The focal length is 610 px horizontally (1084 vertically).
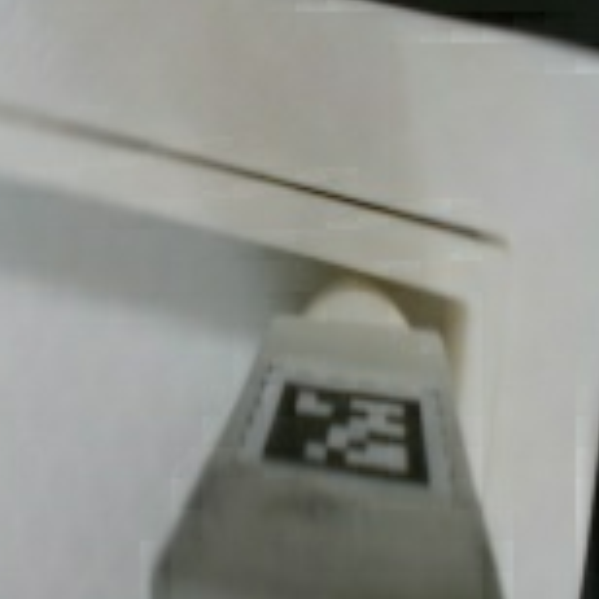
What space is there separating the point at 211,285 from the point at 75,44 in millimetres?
42

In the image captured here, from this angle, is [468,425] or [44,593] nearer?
[468,425]

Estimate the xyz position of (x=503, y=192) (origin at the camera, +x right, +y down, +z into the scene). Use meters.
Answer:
(0.039, -0.012, 0.116)

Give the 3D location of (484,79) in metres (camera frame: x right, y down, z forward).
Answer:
(0.035, -0.023, 0.115)

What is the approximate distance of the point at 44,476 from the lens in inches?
6.00

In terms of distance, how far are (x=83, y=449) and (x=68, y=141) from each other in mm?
48

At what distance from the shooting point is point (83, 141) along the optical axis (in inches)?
4.79

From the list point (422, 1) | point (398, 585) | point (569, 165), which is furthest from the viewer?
point (422, 1)

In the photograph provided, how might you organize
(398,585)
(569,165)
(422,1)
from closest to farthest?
(398,585) → (569,165) → (422,1)

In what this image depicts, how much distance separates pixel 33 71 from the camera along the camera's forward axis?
122mm

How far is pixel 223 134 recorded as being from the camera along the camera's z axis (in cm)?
12.0

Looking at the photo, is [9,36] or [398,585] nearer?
[398,585]

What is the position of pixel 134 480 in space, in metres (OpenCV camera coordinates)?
(-0.040, 0.025, 0.151)

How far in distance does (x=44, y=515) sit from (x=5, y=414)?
0.054 feet

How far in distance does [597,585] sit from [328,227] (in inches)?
3.38

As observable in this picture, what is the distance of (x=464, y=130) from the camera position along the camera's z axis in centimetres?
11.6

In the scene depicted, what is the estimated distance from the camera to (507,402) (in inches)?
4.64

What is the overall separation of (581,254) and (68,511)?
121 mm

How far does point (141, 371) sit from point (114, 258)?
0.016 metres

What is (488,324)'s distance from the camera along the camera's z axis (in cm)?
11.7

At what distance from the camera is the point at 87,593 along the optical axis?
153mm

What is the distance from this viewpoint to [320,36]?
4.60 inches

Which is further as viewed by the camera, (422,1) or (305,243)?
(422,1)
